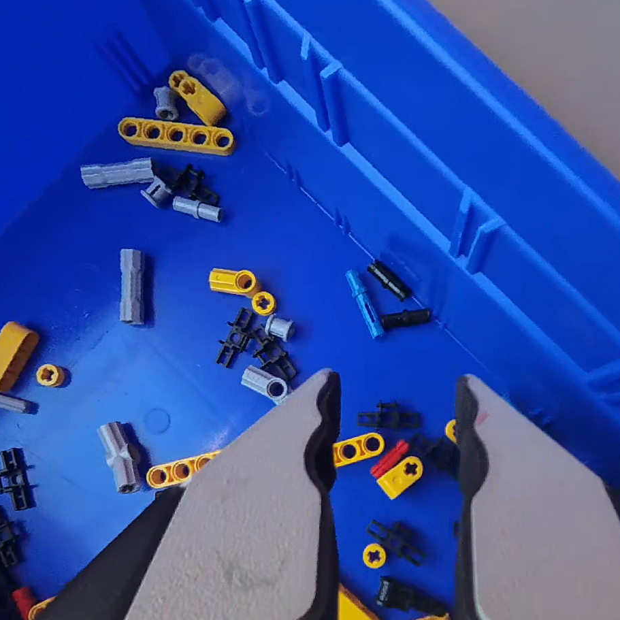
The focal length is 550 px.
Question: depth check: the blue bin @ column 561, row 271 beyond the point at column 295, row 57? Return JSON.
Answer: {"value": false}

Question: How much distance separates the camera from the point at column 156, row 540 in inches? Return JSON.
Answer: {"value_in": 3}

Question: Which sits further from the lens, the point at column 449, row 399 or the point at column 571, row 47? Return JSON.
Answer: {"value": "point at column 571, row 47"}

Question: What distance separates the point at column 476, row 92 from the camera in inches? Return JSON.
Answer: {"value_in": 4}

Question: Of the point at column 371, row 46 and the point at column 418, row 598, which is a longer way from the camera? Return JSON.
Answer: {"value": "point at column 418, row 598"}

